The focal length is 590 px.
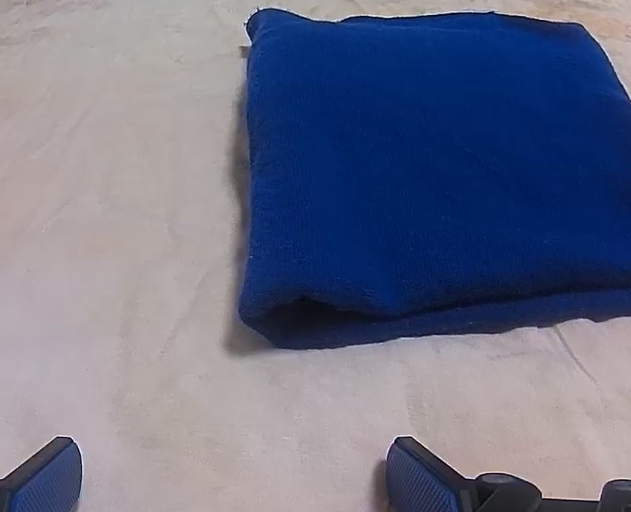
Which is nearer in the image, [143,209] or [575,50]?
[143,209]

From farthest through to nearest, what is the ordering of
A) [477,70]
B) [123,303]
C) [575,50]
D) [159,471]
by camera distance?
[575,50]
[477,70]
[123,303]
[159,471]

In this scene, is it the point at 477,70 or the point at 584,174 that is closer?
the point at 584,174

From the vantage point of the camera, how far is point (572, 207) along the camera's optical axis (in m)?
0.22

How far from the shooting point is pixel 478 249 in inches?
7.84

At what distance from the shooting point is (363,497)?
152mm

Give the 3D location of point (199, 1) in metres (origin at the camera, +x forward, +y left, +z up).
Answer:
(0.523, 0.104, 0.246)

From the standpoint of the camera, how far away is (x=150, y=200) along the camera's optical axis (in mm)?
265

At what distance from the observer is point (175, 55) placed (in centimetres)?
41.1

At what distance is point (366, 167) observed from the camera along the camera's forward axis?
22.5cm

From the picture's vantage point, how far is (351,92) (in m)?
0.26

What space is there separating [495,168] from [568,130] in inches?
2.12

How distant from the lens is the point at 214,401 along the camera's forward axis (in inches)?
6.99

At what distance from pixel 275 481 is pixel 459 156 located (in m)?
0.15

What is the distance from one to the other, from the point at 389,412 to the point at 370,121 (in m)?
0.13

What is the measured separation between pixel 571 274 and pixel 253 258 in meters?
0.11

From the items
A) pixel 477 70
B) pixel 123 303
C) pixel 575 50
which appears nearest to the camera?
pixel 123 303

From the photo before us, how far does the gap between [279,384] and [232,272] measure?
5.8 centimetres

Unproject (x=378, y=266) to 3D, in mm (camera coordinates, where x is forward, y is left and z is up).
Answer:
(194, -21, -3)

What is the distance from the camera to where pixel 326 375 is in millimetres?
186

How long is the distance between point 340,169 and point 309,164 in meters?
0.01

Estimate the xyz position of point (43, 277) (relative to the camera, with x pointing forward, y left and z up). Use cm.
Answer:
(22.5, 11.1, -0.8)

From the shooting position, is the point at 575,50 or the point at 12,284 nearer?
the point at 12,284
